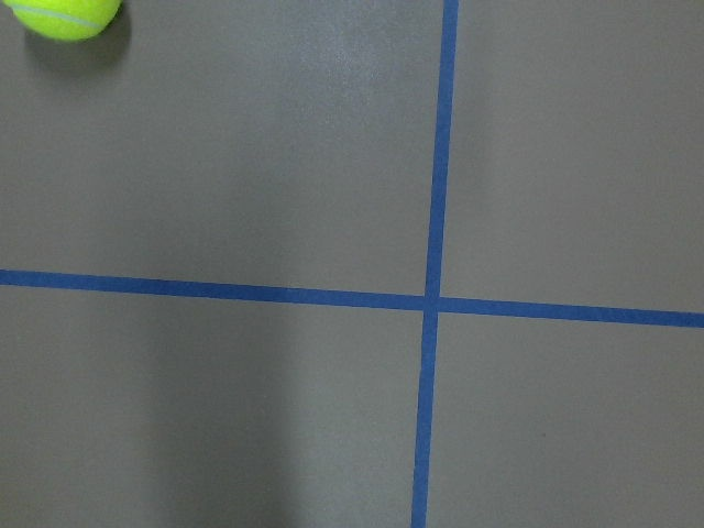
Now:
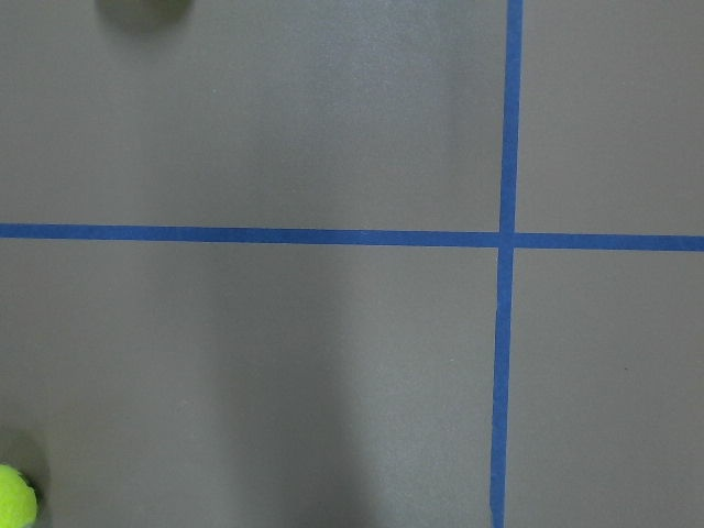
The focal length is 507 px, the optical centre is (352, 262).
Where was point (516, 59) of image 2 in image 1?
[445, 130]
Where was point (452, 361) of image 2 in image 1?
[375, 424]
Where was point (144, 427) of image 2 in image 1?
[48, 489]
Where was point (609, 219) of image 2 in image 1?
[530, 288]
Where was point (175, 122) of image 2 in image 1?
[101, 170]
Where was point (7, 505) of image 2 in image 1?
out of view
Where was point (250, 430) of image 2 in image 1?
[163, 493]
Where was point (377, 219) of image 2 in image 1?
[305, 278]
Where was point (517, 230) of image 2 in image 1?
[442, 295]
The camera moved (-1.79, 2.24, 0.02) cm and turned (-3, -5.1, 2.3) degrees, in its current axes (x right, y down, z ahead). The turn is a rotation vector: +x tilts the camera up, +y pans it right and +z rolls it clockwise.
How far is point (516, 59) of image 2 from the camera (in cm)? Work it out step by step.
Match in image 1: (445, 130)
Lens distortion: small
Corrected for the turn = (445, 130) rotated by (3, 5.1, -2.3) degrees = (488, 93)
Disparity in y = 93 - 59 = 34 px
Pixels from centre = 93 - 262 = -169 px
Depth = (focal length * move down - pixels from centre * move ahead) / disparity = (507 * 2.24 - (-169) * 0.02) / 34 = (1135.68 - (-3.38)) / 34 = 1139.06 / 34 = 33.5 cm
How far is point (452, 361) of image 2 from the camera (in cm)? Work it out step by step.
Match in image 1: (375, 424)
Lens distortion: small
Corrected for the turn = (375, 424) rotated by (3, 5.1, -2.3) degrees = (426, 394)
Disparity in y = 394 - 361 = 33 px
Pixels from centre = 394 - 262 = 132 px
Depth = (focal length * move down - pixels from centre * move ahead) / disparity = (507 * 2.24 - 132 * 0.02) / 33 = (1135.68 - 2.64) / 33 = 1133.04 / 33 = 34.3 cm
